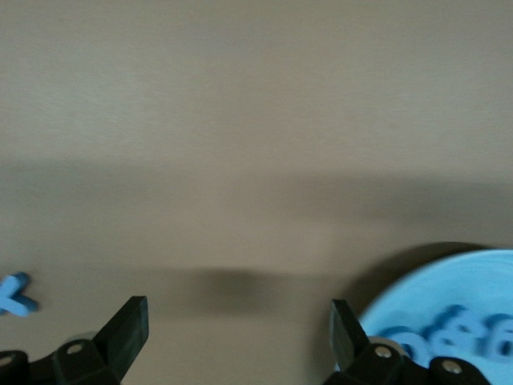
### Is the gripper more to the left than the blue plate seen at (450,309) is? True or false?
true

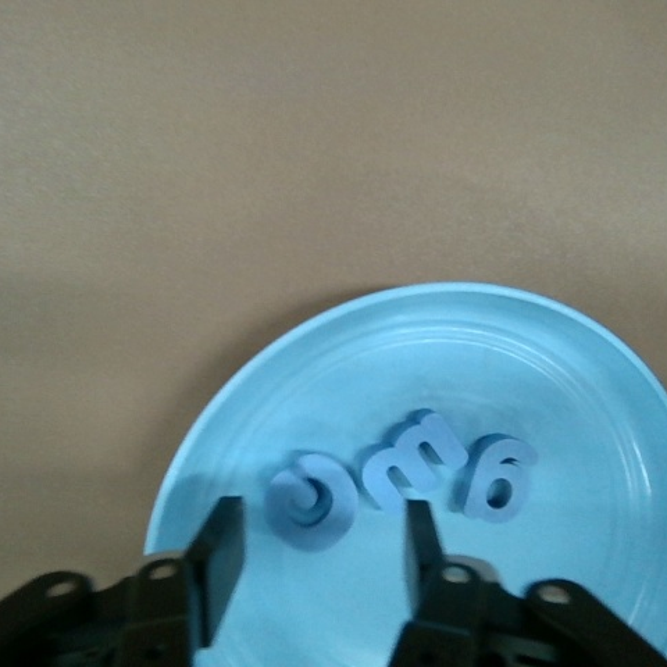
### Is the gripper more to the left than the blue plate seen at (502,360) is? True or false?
true

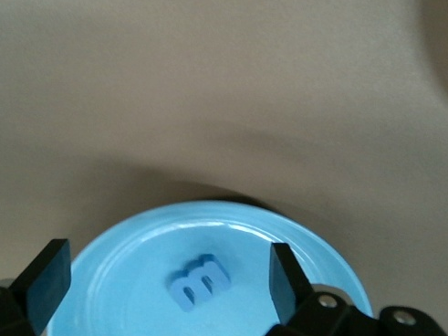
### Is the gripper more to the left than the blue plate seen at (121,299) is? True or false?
false

